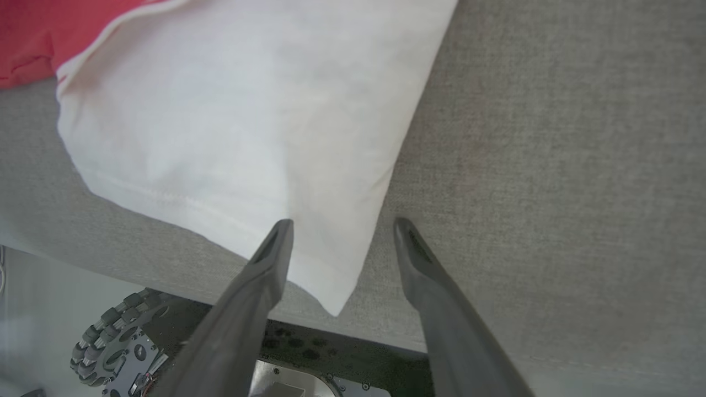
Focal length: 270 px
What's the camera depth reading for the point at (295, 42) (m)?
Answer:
0.08
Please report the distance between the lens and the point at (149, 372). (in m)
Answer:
0.38
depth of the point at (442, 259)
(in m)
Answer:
0.10
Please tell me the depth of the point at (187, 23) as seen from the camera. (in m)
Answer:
0.09
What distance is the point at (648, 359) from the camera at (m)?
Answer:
0.09
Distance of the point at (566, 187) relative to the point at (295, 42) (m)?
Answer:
0.09
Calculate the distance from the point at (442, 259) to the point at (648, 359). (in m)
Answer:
0.09
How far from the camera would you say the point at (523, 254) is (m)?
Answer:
0.09
